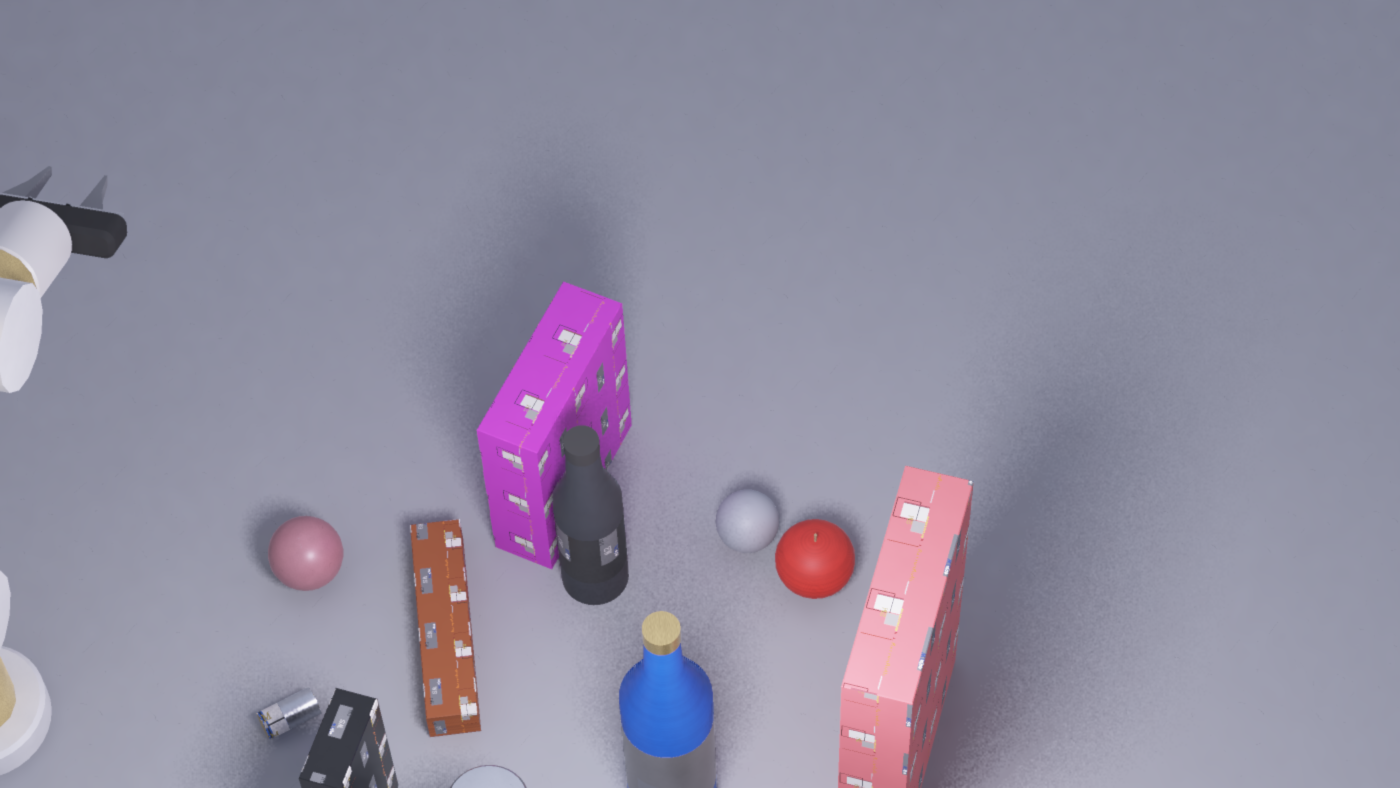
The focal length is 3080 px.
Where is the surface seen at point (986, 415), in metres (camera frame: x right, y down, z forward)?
(0.264, 0.020, 2.838)

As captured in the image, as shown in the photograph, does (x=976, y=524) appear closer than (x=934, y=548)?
No

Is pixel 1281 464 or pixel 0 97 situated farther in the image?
pixel 0 97

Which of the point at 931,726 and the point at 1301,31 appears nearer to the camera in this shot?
the point at 931,726

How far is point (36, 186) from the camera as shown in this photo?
104.75 inches

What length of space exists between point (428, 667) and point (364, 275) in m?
0.449

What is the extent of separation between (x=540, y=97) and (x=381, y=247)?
0.232 m

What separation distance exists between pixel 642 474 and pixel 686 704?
0.403 meters

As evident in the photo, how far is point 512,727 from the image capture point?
267.8 centimetres

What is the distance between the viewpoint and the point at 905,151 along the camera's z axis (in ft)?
9.849

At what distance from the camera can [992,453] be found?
2.816 metres

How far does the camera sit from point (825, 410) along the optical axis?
2845 mm

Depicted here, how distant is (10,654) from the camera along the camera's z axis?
268.8 centimetres

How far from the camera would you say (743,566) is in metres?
2.759

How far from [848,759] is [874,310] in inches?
23.04

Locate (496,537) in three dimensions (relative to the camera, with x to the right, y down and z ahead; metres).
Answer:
(-0.182, 0.128, 2.757)

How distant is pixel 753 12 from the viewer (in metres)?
3.099
